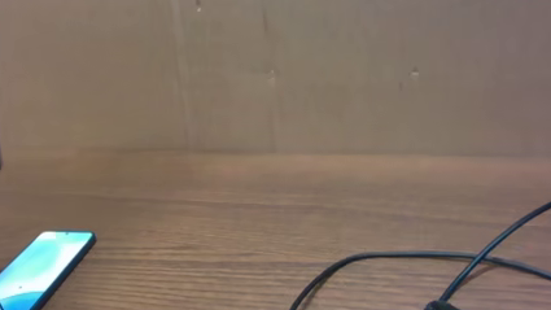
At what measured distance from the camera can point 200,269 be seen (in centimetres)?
40.9

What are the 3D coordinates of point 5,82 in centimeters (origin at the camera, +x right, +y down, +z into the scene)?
(-50.0, -13.6, 72.4)

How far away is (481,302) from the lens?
352 mm

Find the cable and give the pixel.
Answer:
[357, 257]

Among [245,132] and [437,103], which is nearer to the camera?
[437,103]

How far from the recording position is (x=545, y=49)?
530mm

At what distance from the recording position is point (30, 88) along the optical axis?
717 millimetres

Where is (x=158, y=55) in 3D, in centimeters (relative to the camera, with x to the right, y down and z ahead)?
(-18.1, -15.5, 63.9)

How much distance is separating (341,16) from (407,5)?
0.078 m

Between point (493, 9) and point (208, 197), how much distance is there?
40.4 cm

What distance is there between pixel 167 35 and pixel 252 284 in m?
0.409

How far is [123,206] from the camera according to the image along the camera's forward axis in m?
0.534

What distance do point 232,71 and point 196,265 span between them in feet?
1.034

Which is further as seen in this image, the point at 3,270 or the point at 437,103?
the point at 437,103

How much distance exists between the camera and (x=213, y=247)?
0.440 m

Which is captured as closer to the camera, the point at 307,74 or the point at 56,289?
the point at 56,289

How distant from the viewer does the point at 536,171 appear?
0.540 m

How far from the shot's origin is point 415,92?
58.0 cm
